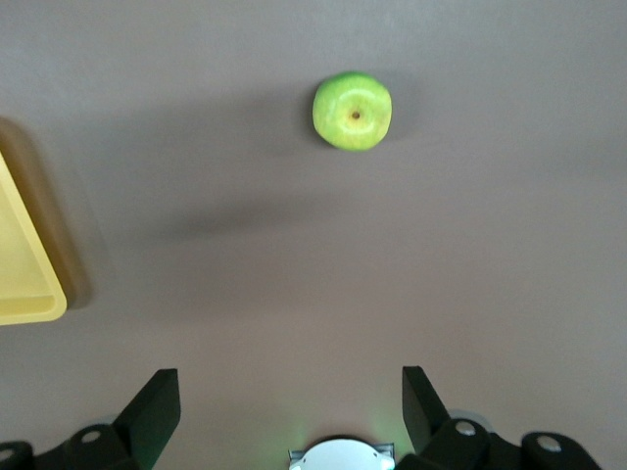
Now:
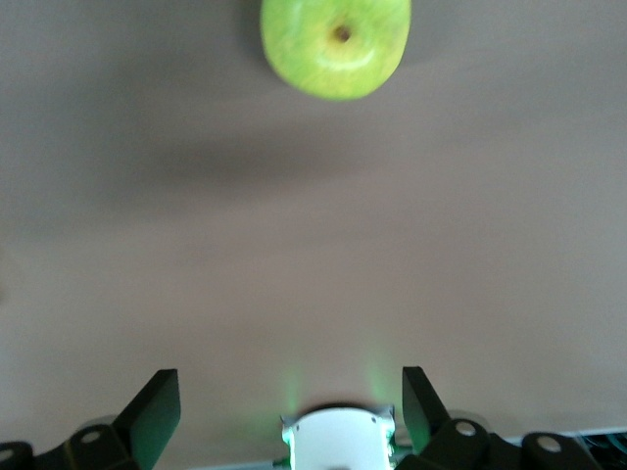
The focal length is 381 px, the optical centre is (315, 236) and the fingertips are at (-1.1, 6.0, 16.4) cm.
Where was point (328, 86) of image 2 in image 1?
[348, 141]
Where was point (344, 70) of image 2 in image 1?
[356, 133]
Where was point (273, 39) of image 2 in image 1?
[320, 116]
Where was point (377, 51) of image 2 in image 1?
[374, 124]
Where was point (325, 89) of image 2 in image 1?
[346, 143]
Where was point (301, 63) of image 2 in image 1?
[334, 128]
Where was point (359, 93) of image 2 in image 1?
[364, 146]
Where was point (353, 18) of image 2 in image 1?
[361, 107]
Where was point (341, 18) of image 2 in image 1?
[355, 107]
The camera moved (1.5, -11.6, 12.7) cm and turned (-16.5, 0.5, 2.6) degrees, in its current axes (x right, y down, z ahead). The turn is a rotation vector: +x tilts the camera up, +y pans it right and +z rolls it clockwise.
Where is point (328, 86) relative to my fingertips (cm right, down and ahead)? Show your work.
Match in image 1: (348, 141)
Lens distortion: small
With the camera's turn undone = (348, 141) rotated by (16.5, -0.5, -2.6) degrees = (341, 10)
Parallax in y = 10 - 86 = -76 px
Pixels from centre = 10 - 236 = -226 px
Depth = (focal length · move down - pixels from centre · move ahead) / parallax = (381 · (-11.6) - (-226) · 12.7) / (-76) = (-4419.6 - (-2870.2)) / (-76) = -1549.4 / (-76) = 20.4 cm
Right of the camera = (x - centre x) · depth / focal length = (328 - 315) · 20.4 / 381 = 0.7 cm
Down from the camera = (y - centre y) · depth / focal length = (86 - 236) · 20.4 / 381 = -8.0 cm
From the fingertips = (right, down, depth) - fingertips = (0.7, -8.0, 20.4) - (-1.1, 6.0, 16.4) = (1.8, -14.0, 4.0) cm
Between the fingers? no
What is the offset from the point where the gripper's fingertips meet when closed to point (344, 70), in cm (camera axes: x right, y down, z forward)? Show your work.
Match in image 1: (356, 133)
Lens distortion: small
With the camera's turn undone = (356, 133) rotated by (16.5, -0.5, -2.6) degrees = (350, 0)
Parallax in y = 0 - 70 = -70 px
Pixels from centre = 0 - 236 = -236 px
Depth = (focal length · move down - pixels from centre · move ahead) / parallax = (381 · (-11.6) - (-236) · 12.7) / (-70) = (-4419.6 - (-2997.2)) / (-70) = -1422.4 / (-70) = 20.3 cm
Right of the camera = (x - centre x) · depth / focal length = (344 - 315) · 20.3 / 381 = 1.5 cm
Down from the camera = (y - centre y) · depth / focal length = (70 - 236) · 20.3 / 381 = -8.8 cm
From the fingertips = (right, down, depth) - fingertips = (1.5, -8.8, 20.3) - (-1.1, 6.0, 16.4) = (2.6, -14.8, 3.9) cm
Between the fingers? no
